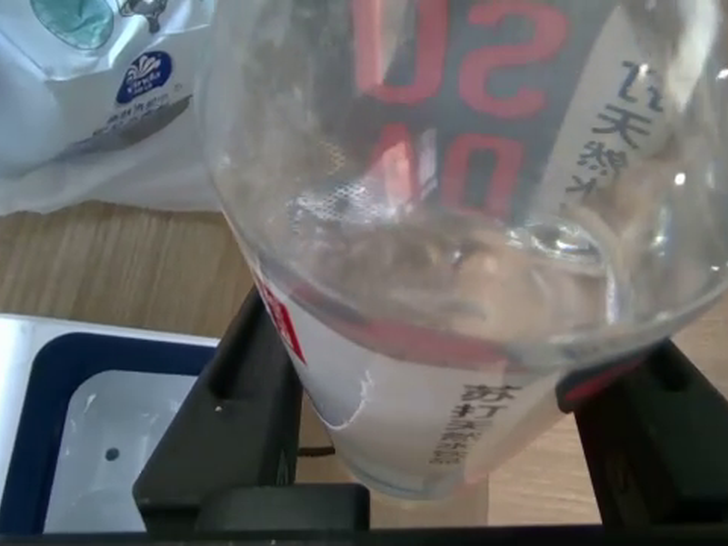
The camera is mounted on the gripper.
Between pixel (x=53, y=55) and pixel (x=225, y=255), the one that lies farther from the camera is pixel (x=225, y=255).
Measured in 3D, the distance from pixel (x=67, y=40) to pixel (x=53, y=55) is 0.5 cm.
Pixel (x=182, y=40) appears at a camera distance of 15.3 cm.
